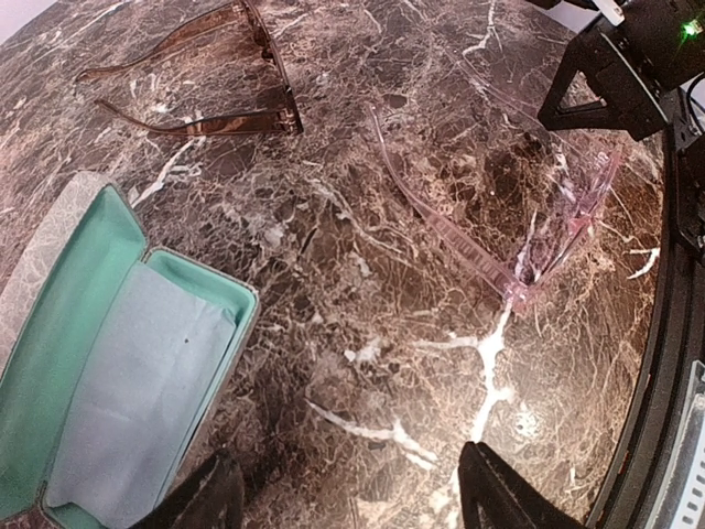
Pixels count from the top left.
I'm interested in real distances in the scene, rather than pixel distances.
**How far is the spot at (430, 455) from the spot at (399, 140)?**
approximately 18.9cm

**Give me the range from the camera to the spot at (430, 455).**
approximately 16.8cm

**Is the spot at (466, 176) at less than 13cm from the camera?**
no

